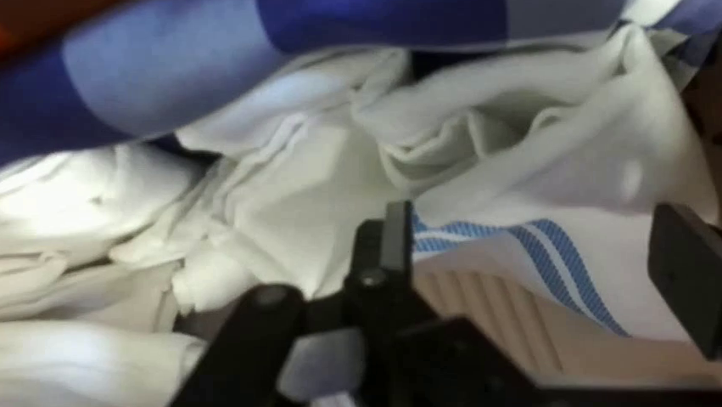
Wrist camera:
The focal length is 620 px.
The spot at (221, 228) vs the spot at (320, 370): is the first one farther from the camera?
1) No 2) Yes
2
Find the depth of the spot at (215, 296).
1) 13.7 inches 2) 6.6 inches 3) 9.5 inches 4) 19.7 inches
3
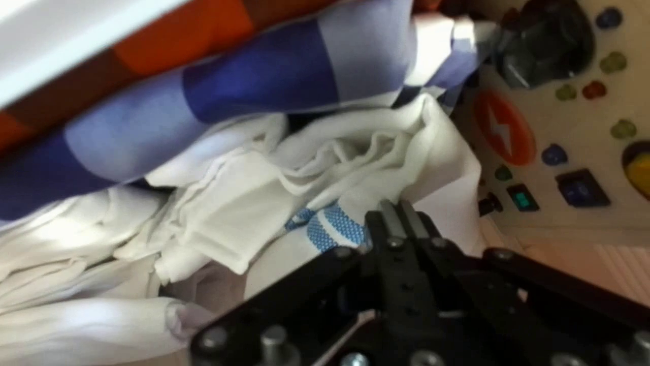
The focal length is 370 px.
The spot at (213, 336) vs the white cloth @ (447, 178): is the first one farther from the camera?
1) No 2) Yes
1
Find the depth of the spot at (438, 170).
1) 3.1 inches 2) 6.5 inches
2
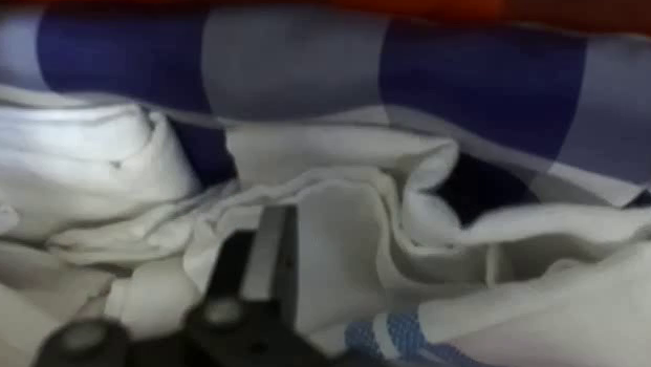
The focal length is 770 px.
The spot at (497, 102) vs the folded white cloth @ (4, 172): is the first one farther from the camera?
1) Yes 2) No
2
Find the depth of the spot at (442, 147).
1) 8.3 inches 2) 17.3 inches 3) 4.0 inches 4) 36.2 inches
1
